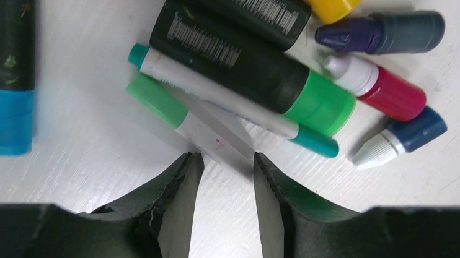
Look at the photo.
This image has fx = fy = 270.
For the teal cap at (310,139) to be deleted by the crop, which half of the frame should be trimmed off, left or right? right
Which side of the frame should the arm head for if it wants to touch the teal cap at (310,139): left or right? right
